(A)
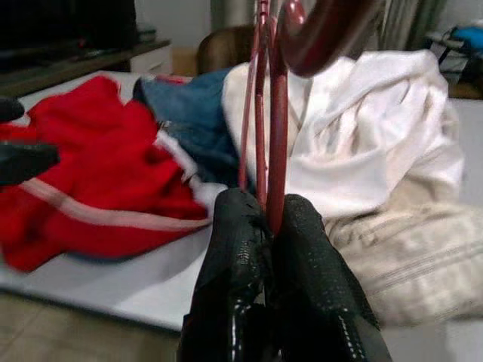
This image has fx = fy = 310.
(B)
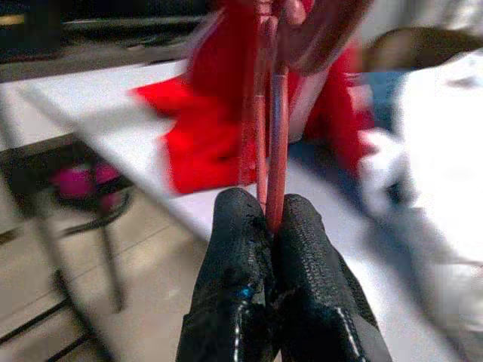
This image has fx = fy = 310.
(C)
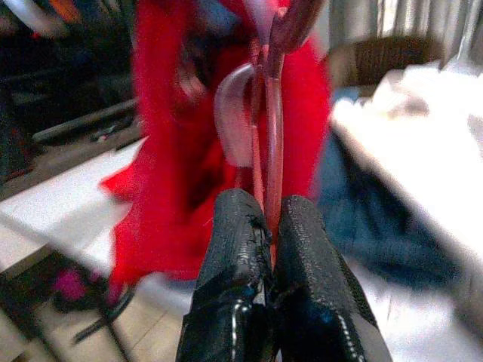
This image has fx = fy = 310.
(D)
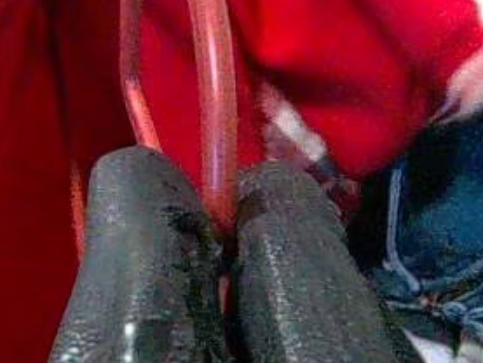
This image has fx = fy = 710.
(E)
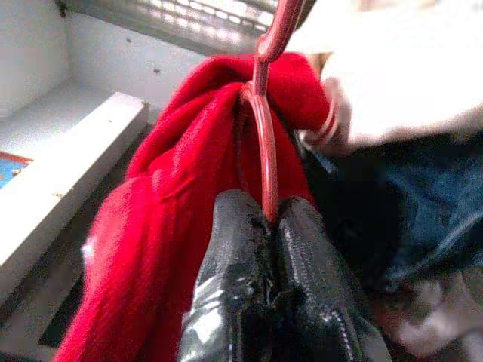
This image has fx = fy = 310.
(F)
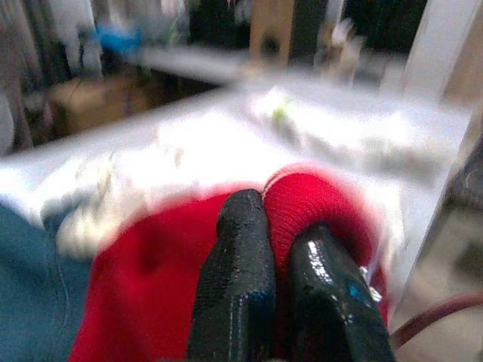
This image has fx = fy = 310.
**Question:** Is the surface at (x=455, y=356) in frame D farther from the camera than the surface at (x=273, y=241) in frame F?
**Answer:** yes

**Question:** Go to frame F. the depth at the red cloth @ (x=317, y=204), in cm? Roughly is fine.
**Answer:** 7

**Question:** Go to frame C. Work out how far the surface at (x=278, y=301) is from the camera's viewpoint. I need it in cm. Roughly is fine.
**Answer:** 6

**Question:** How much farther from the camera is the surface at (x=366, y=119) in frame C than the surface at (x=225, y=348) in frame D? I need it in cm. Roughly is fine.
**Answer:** 26

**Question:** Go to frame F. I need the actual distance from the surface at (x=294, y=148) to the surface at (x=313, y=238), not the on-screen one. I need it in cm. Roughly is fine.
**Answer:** 64

